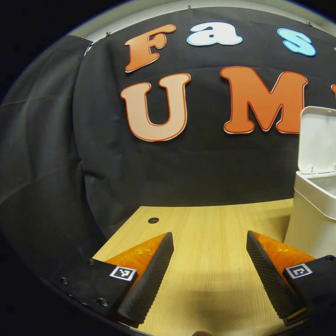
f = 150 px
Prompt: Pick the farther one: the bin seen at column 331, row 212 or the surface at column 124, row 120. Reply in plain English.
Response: Of the bin seen at column 331, row 212 and the surface at column 124, row 120, the one sitting further away is the surface at column 124, row 120.

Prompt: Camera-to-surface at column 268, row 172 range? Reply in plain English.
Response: Relative to the camera, the surface at column 268, row 172 sits at a depth of 51.1cm.

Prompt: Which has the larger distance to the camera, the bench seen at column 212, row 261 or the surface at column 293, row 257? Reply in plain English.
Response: Of the bench seen at column 212, row 261 and the surface at column 293, row 257, the camera is farther from the bench seen at column 212, row 261.

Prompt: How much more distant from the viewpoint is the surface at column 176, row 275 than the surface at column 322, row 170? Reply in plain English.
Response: The depth gap between the surface at column 322, row 170 and the farther surface at column 176, row 275 is 10.1cm.

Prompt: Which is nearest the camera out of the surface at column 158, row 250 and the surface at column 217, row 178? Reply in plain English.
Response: In this photo, of the surface at column 158, row 250 and the surface at column 217, row 178, the one closer to the camera is the surface at column 158, row 250.

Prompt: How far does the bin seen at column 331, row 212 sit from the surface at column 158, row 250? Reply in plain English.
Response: A string stretched from the surface at column 158, row 250 to the bin seen at column 331, row 212 would measure 27.9cm.

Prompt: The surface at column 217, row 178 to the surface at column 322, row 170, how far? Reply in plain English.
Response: From the surface at column 217, row 178 to the surface at column 322, row 170 it is 40.3cm.

